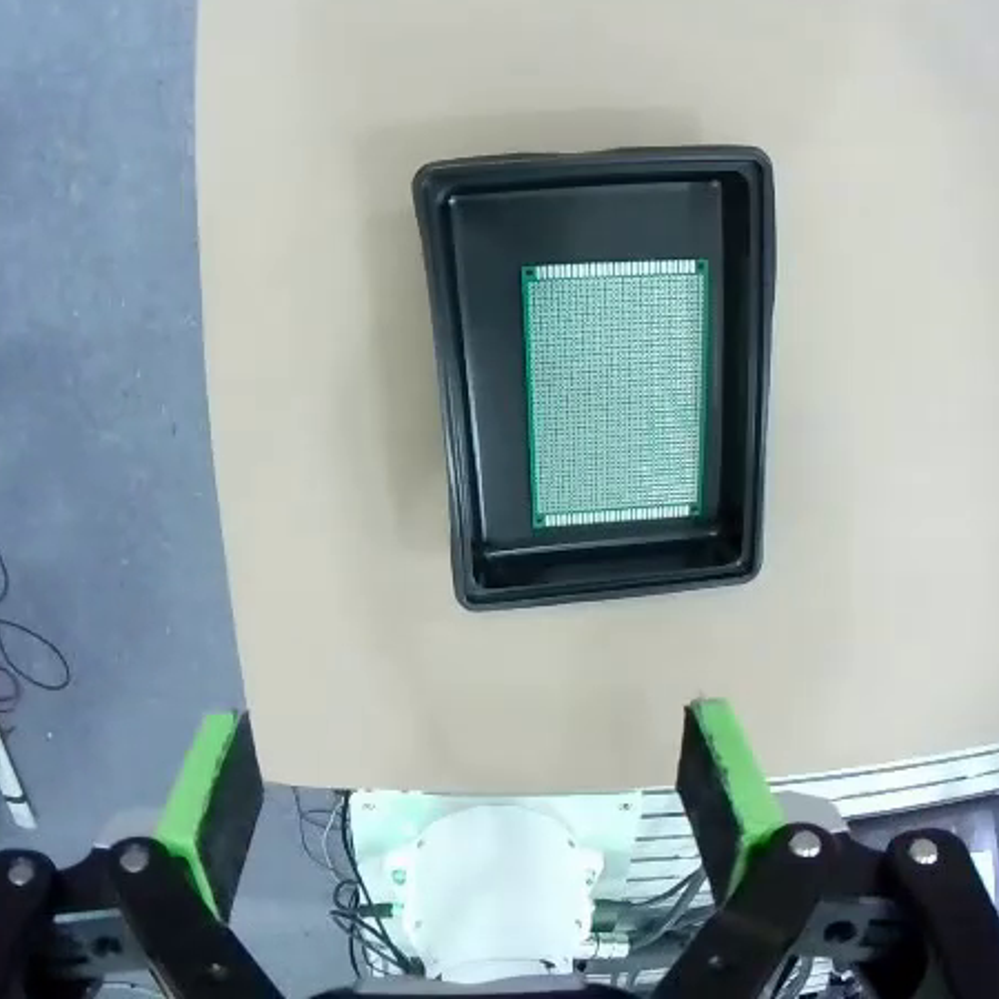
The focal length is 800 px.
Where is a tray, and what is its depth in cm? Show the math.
Pixel: (449, 378)
Edges: (439, 389), (768, 356)
Apparent span = √((768 − 439)² + (389 − 356)²) = 331 px
Actual span ≈ 13.5 cm
Depth = focal length × actual span ÷ apparent span = 800 × 13.5 ÷ 331 = 32.6 cm
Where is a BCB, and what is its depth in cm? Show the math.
Pixel: (616, 391)
Edges: (526, 396), (706, 389)
Apparent span = √((706 − 526)² + (396 − 389)²) = 180 px
Actual span ≈ 8.1 cm
Depth = focal length × actual span ÷ apparent span = 800 × 8.1 ÷ 180 = 36.0 cm
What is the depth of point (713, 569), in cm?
35.1
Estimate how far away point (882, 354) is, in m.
0.340
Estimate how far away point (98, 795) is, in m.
1.646
